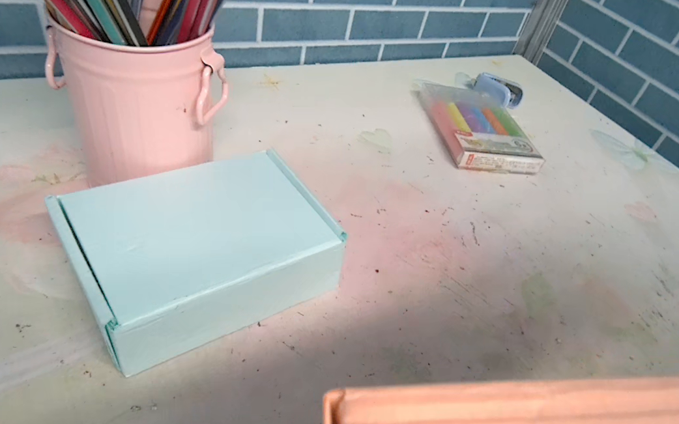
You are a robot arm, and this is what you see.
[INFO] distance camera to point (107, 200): 276 millimeters
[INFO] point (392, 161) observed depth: 458 millimeters
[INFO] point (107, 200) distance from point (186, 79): 85 millimeters
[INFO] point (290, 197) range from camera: 315 millimeters
